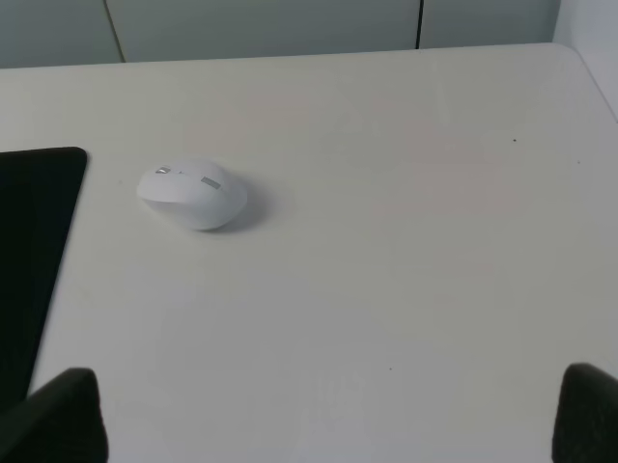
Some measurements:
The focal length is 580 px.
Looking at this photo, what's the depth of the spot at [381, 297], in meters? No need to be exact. 0.43
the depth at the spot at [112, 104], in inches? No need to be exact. 24
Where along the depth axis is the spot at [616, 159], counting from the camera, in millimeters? 508
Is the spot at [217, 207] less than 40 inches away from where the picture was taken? Yes
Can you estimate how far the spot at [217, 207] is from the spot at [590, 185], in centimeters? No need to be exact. 31
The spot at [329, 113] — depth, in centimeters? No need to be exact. 57
